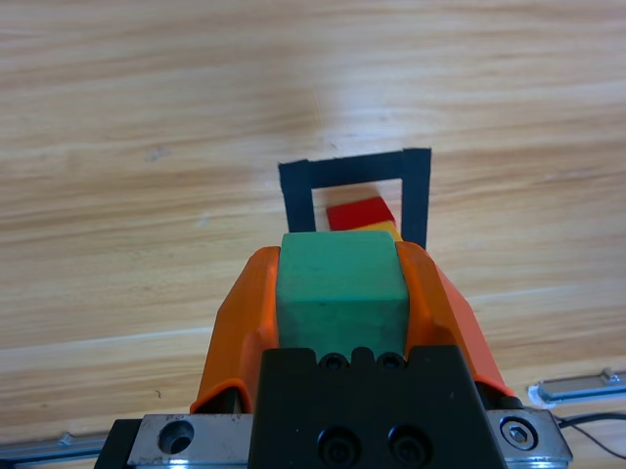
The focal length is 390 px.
Question: the red cube at column 357, row 210 further than 11 centimeters from cam
True or false?
Answer: true

Question: the green cube at column 341, row 286 further than 30 centimeters from cam
True or false?
Answer: false

Question: the spot at column 503, row 200 further than 48 centimeters from cam
True or false?
Answer: false

Question: the spot at column 111, row 230 further than 13 centimeters from cam
True or false?
Answer: true

Question: the spot at column 345, row 19 further than 9.7 centimeters from cam
True or false?
Answer: true

